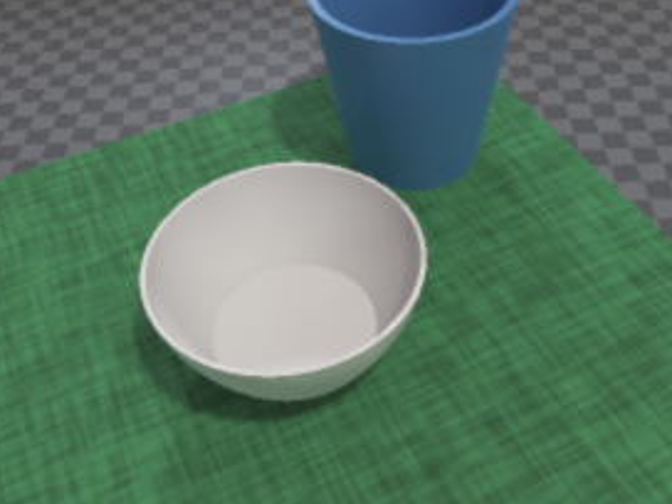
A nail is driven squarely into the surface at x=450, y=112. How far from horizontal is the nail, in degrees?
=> about 9°
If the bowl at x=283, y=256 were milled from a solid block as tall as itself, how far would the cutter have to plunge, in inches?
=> about 1.4 inches
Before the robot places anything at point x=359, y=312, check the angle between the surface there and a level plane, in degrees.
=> about 1°
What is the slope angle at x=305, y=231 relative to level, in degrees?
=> about 62°
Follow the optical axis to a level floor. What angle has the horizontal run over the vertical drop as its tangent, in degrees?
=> about 43°
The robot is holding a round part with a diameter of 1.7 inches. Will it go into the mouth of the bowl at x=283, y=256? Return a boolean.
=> true
